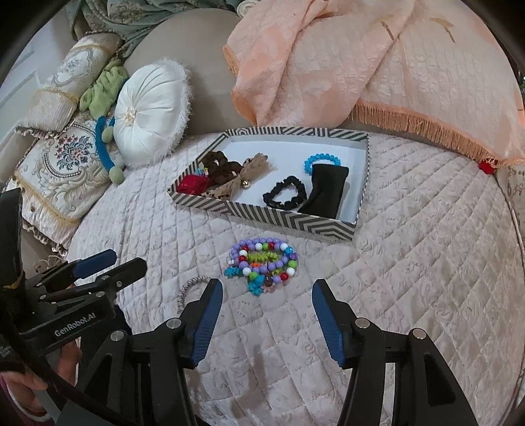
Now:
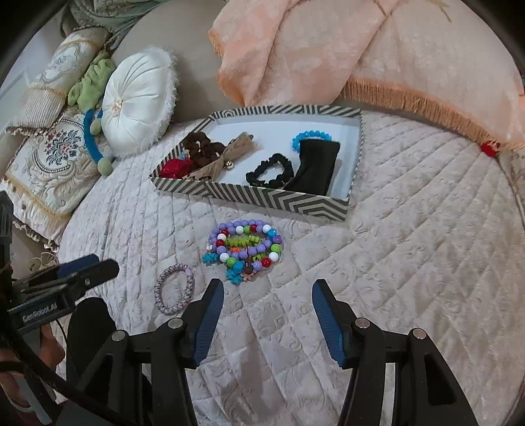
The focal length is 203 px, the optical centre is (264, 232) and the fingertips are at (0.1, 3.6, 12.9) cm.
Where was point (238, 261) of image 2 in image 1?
[259, 275]
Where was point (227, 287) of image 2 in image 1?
[249, 297]
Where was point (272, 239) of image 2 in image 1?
[289, 256]
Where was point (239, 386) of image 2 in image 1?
[259, 385]
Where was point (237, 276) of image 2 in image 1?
[257, 288]
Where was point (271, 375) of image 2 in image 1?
[288, 374]
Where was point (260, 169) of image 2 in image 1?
[276, 190]
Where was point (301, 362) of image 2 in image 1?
[314, 362]
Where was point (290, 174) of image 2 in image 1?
[303, 196]
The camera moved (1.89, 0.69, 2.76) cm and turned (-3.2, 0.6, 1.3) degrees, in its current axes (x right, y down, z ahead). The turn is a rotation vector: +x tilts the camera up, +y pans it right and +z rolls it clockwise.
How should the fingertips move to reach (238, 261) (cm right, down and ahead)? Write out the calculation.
Match in image 1: (259, 275)
Lens distortion: small
Without the rotation = (259, 275) rotated by (3.2, -0.6, -1.3) degrees = (258, 263)
Parallax in x = 258 - 238 = 20 px
Pixels from centre = 258 - 264 = -6 px
Depth = (focal length * move right - pixels from centre * move ahead) / parallax = (203 * 1.89 - (-6) * 2.76) / 20 = (383.67 - (-16.56)) / 20 = 400.23 / 20 = 20.0 cm
Right of the camera = (x - centre x) * depth / focal length = (238 - 264) * 20.0 / 203 = -2.6 cm
Down from the camera = (y - centre y) * depth / focal length = (261 - 232) * 20.0 / 203 = 2.9 cm
Offset = (right, down, depth) - fingertips = (-2.6, 2.9, 20.0) - (0.1, 3.6, 12.9) = (-2.7, -0.7, 7.1) cm
Between the fingers? no
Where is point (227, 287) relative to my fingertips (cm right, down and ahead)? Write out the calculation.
Match in image 1: (249, 297)
Lens distortion: too large to triangulate
Estimated depth: about 19.8 cm
Right of the camera: about -3.7 cm
Down from the camera: about 5.6 cm
Offset = (right, down, depth) - fingertips = (-3.7, 5.6, 19.8) - (0.1, 3.6, 12.9) = (-3.8, 2.0, 6.9) cm
Between the fingers? no
